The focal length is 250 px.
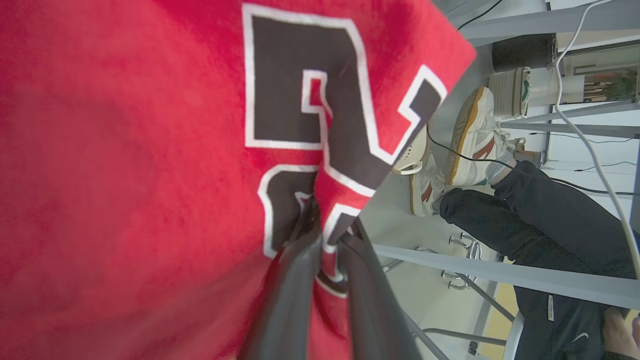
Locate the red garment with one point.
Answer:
(125, 150)

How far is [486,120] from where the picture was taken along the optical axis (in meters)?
0.60
